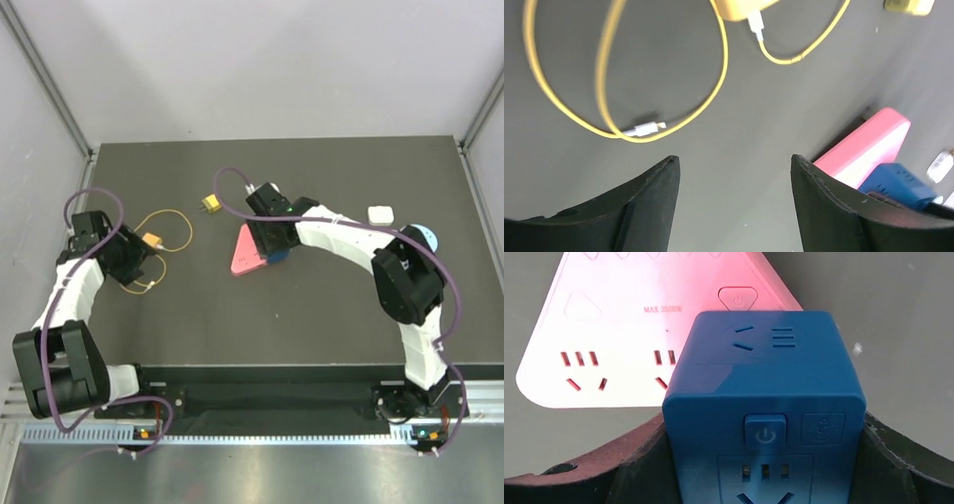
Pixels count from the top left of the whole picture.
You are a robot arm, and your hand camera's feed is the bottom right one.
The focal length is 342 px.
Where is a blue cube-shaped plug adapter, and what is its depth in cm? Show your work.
Location: (763, 424)
Endpoints: (664, 416), (863, 416)
Apparent size = 863 − 664 = 199 px
Real size ≈ 5.7 cm
Distance from the camera = focal length × real size / apparent size = 342 × 5.7 / 199 = 9.8 cm
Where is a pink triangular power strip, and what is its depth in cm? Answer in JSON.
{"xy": [637, 310], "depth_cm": 14.4}
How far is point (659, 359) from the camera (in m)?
0.155
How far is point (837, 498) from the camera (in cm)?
11.4
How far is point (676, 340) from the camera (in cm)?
15.1
